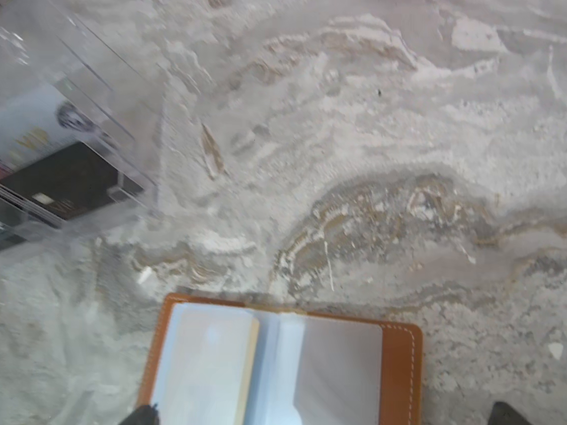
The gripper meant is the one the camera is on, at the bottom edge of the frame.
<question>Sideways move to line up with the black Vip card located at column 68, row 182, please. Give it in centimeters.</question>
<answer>left 18.1 centimeters</answer>
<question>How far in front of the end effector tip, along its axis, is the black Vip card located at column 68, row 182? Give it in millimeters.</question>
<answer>175 millimeters</answer>
